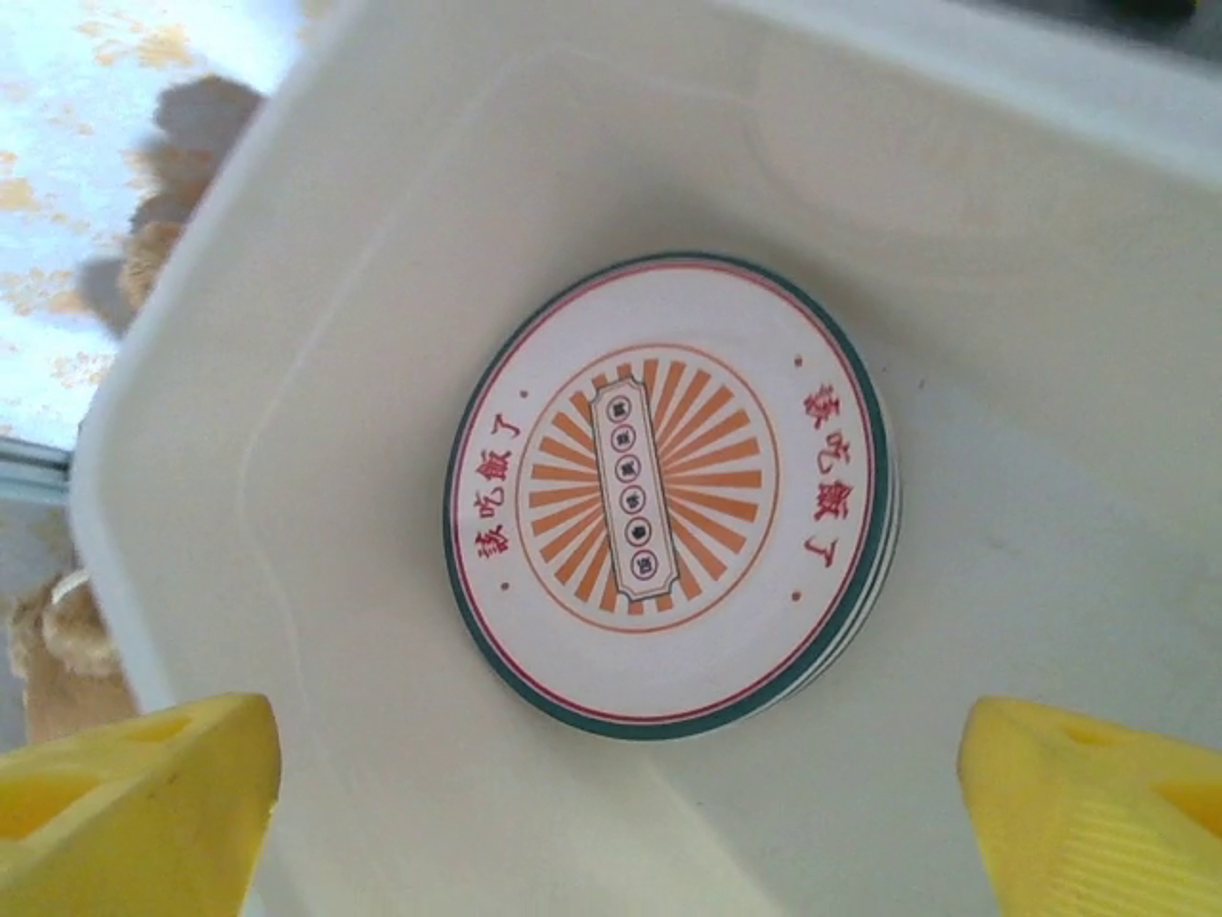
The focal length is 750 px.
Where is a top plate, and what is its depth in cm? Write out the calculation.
Location: (669, 486)
Endpoints: (669, 255), (669, 736)
Apparent span = 736 - 255 = 481 px
Actual span ≈ 17.7 cm
Depth = focal length * actual span / apparent span = 750 * 17.7 / 481 = 27.6 cm
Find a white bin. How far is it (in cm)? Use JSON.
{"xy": [986, 186], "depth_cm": 14.1}
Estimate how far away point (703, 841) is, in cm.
27.9
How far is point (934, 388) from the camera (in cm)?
28.1
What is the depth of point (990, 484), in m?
0.264
